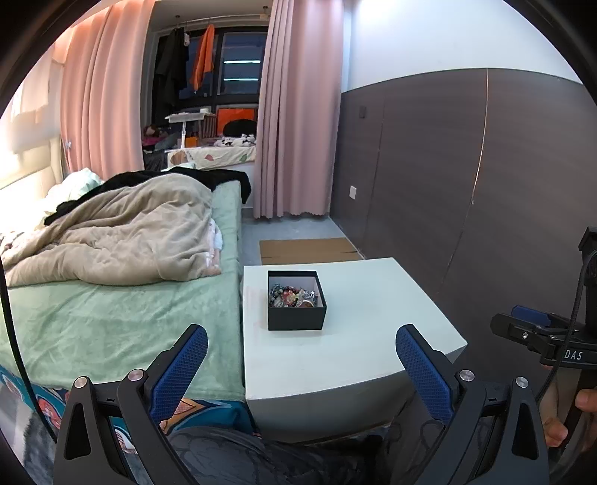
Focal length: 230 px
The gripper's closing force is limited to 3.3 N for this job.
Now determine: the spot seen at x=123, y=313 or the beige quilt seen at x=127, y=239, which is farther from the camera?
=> beige quilt
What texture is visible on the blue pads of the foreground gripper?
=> The blue pads have a ridged, textured surface.
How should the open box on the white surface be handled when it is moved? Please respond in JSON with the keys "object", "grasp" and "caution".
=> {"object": "open black box", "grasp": "hold it gently by two opposite outer sides", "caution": "keep it level so that the small items inside do not spill"}
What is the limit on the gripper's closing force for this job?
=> 3.3 N
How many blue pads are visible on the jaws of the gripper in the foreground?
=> Two blue pads are visible on the jaws in the foreground.
